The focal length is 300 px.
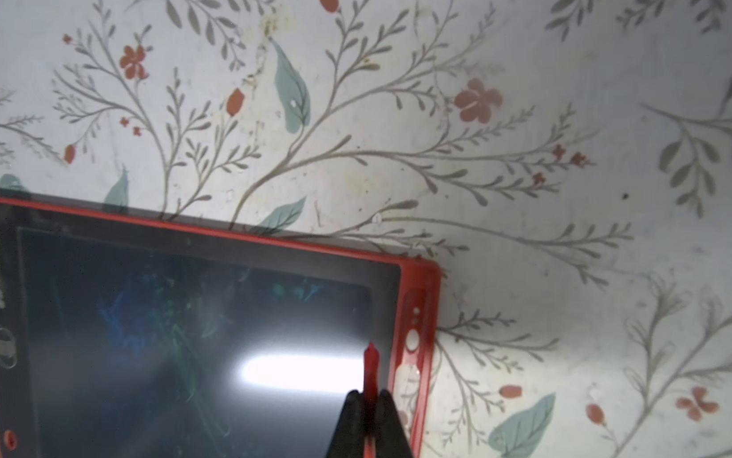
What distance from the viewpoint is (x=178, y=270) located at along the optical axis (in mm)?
132

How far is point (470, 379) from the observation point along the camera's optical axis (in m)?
0.117

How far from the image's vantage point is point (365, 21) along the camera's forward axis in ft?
0.353

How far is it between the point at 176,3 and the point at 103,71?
0.043m

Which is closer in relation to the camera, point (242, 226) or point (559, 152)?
point (559, 152)

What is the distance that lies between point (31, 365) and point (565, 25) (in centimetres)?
27.4

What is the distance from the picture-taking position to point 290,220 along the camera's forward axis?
12.3 cm

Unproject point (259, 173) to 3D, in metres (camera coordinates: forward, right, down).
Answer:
(0.123, -0.043, -0.021)

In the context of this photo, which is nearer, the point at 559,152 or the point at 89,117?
the point at 559,152

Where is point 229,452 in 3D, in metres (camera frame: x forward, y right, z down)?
(0.140, -0.065, 0.099)

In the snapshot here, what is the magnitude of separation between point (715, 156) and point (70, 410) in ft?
0.957

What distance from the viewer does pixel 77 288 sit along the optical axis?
0.144 m

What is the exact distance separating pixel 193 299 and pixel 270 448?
73 millimetres

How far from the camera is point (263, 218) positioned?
0.125m

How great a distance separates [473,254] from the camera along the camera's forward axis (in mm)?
111

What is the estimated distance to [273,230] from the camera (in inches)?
4.94
